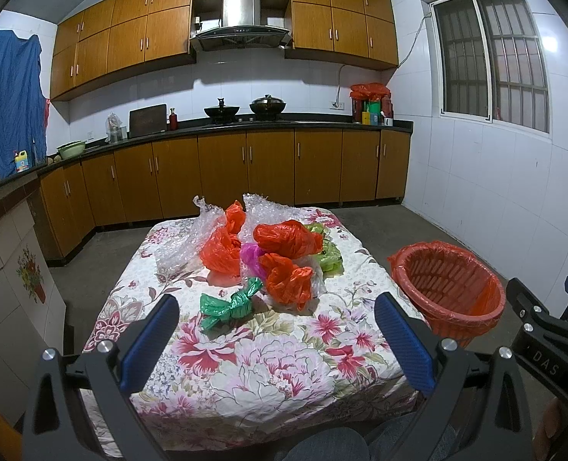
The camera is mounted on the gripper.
From where this photo was taken, how far away is the point at (151, 253)?
About 50.8 cm.
Let me know the depth of the point at (362, 278).
About 41.9 cm.
Give me the direct distance from the point at (194, 248) to the point at (151, 253).
About 14.8 cm.
